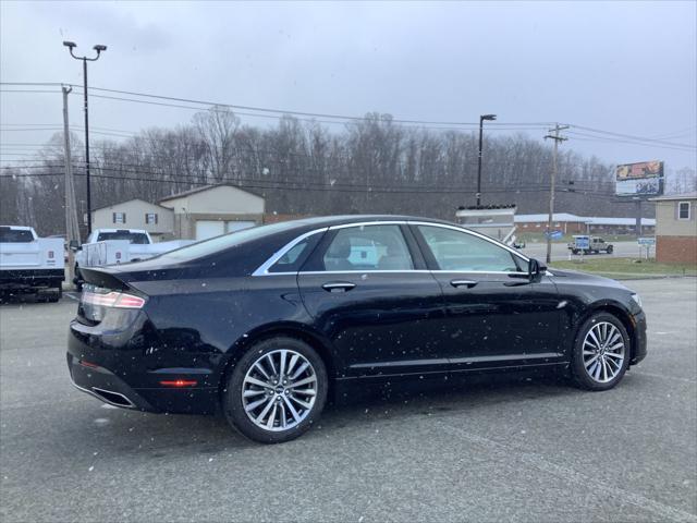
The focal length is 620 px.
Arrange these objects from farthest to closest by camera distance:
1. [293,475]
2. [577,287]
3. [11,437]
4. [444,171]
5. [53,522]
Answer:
[444,171]
[577,287]
[11,437]
[293,475]
[53,522]

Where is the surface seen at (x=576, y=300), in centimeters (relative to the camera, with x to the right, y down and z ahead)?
(204, 35, 552)

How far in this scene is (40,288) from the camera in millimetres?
14281

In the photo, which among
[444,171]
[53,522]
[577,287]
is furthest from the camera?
[444,171]

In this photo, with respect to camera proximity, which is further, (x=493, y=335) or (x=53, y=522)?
(x=493, y=335)

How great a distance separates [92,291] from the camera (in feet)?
14.3

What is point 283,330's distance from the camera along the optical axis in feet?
14.1

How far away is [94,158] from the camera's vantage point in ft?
146

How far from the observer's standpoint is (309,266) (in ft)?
14.9

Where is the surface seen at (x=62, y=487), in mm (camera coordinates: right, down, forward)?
(-1661, 1313, 3584)

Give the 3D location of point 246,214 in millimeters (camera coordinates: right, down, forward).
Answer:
(-9067, -4218, 54938)

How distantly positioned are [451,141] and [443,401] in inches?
1972

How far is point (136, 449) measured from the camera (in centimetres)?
423

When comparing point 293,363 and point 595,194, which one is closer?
point 293,363

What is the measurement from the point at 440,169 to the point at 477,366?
155 feet

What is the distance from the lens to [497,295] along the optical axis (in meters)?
5.08

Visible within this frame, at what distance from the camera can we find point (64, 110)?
27.2 metres

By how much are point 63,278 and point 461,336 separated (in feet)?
40.8

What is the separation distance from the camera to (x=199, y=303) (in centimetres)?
409

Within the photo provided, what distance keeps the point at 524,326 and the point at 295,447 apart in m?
2.20

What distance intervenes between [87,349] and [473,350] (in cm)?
288

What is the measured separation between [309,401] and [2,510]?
1.93 m

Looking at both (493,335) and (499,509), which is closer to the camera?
(499,509)
